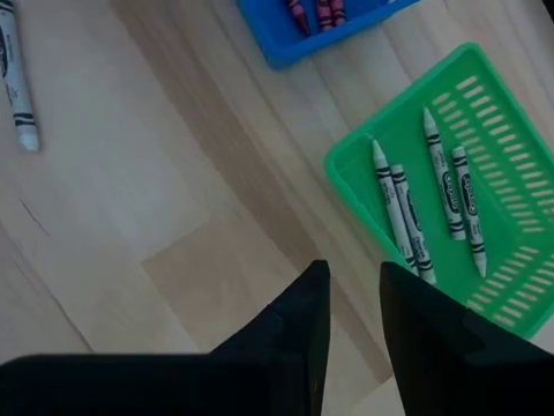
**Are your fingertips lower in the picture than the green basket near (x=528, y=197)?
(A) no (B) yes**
B

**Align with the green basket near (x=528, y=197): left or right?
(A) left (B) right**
B

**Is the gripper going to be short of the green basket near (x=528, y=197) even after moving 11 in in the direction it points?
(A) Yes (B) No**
B

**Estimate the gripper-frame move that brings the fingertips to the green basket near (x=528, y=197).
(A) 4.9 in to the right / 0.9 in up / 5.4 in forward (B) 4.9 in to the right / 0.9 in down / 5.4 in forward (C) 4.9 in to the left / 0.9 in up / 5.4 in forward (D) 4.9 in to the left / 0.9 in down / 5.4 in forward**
B

